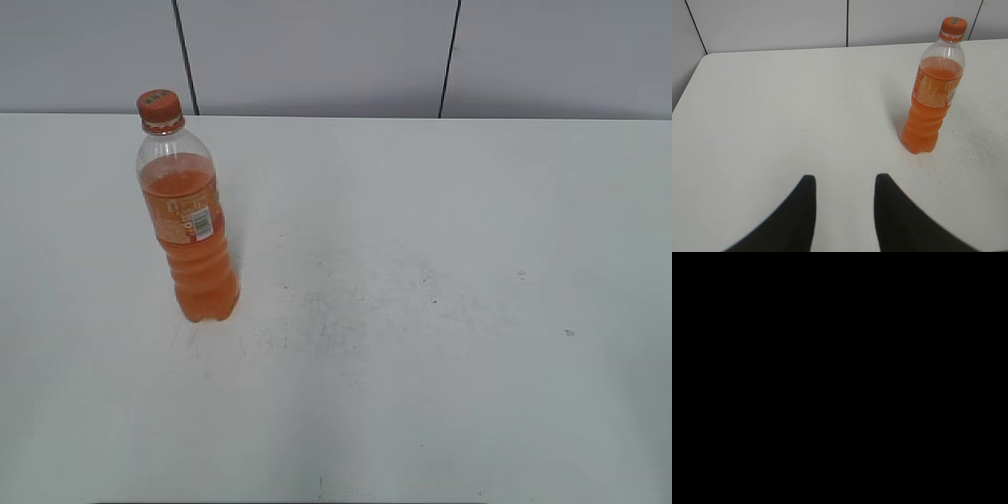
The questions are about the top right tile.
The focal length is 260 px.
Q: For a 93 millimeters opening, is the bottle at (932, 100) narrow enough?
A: yes
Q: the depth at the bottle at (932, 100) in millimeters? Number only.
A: 382
